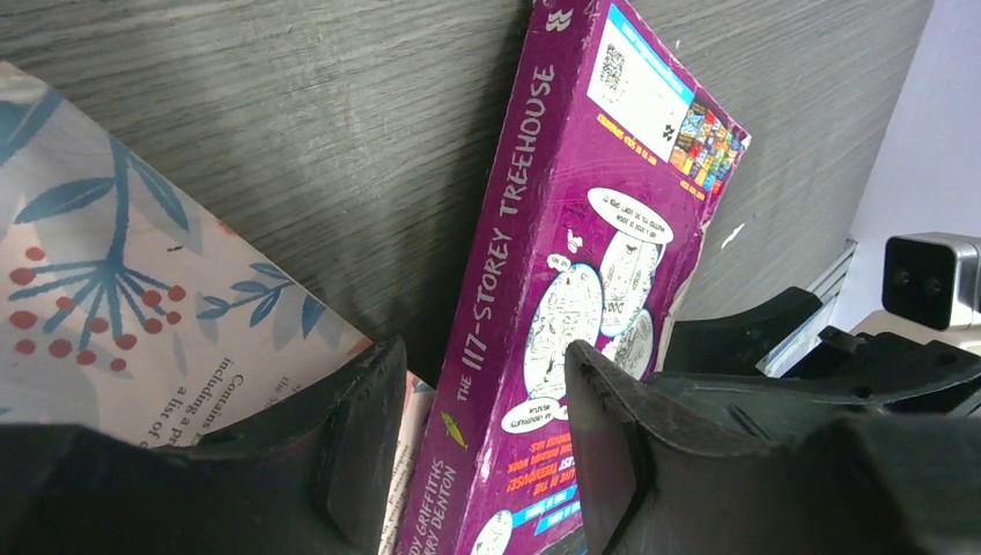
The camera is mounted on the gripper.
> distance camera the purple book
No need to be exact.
About 7 in.
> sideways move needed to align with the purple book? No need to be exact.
Right by 2 in.
